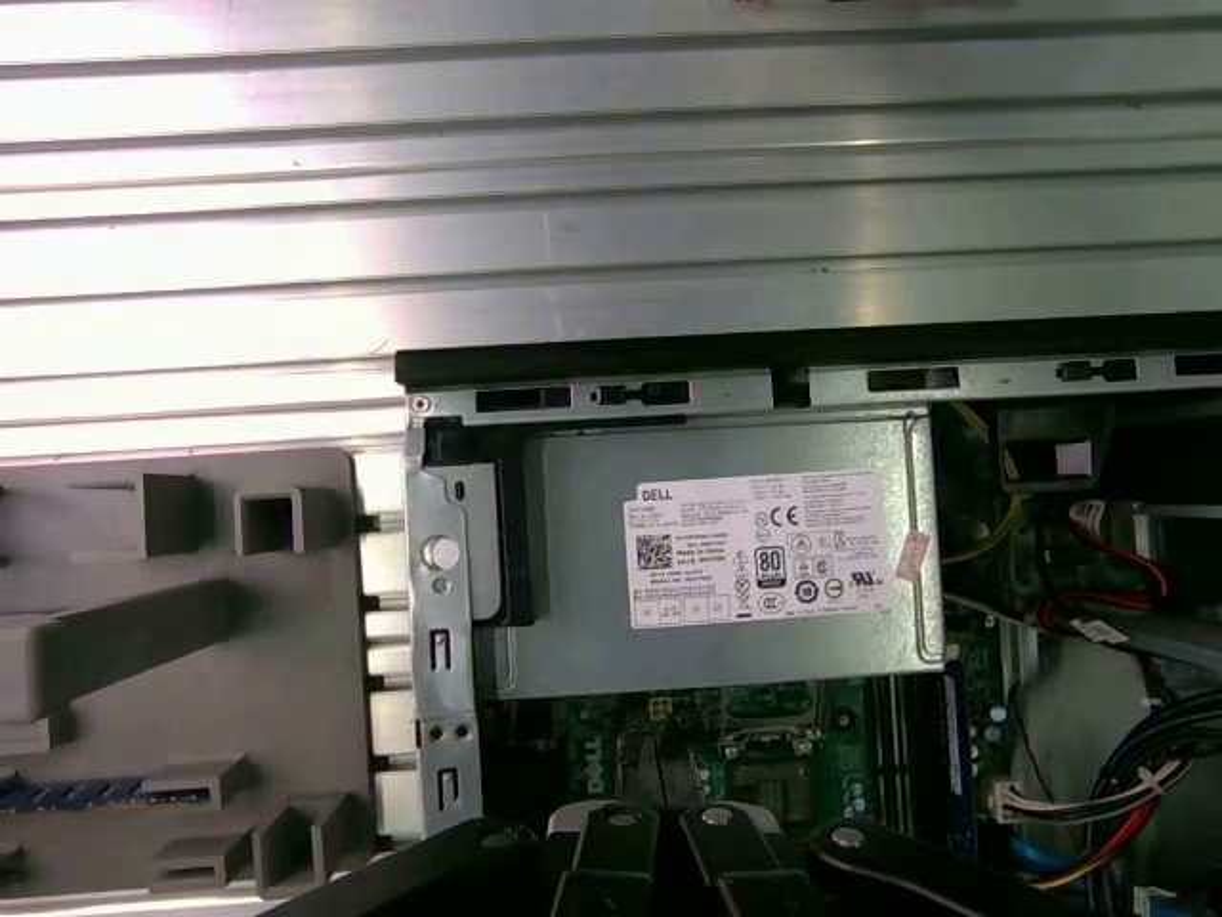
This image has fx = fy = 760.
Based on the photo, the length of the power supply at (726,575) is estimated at 0.119 meters.
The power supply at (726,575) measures 0.079 meters across.
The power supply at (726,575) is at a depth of 0.223 meters.
